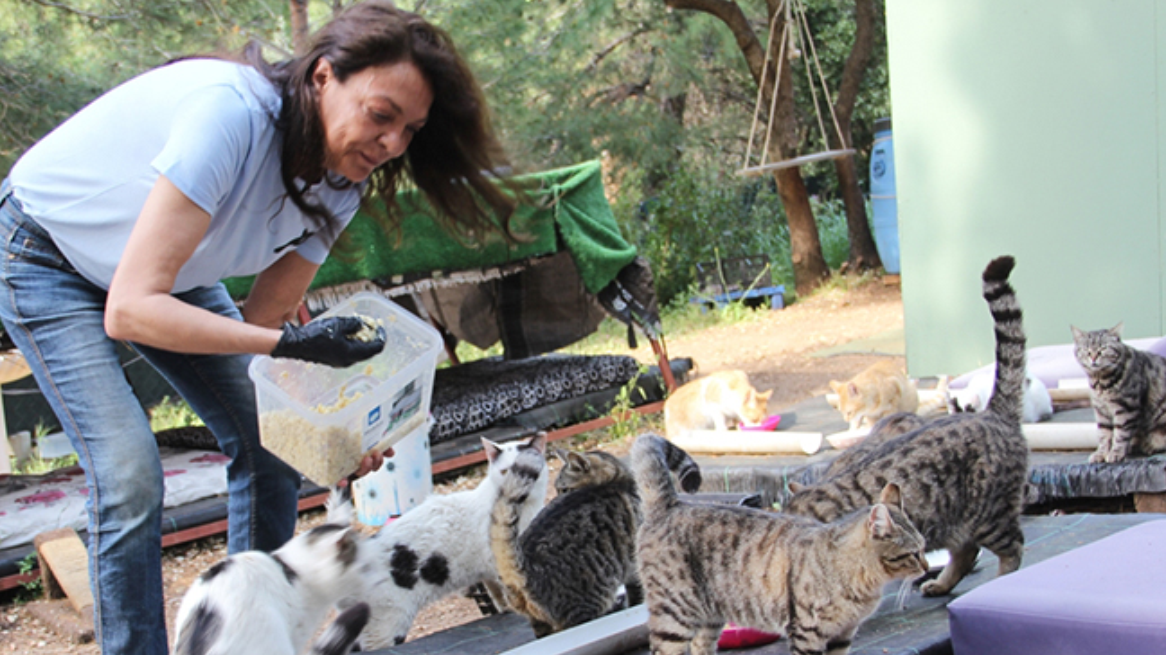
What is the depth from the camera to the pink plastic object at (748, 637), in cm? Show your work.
Edges: (718, 640), (780, 635)
Real size across the view ≈ 17.8 cm
Apparent size = √((780 - 718)² + (640 - 635)²) = 62 px
Focal length ≈ 1120 px
Depth = focal length × real size / apparent size = 1120 × 17.8 / 62 = 321.5 cm
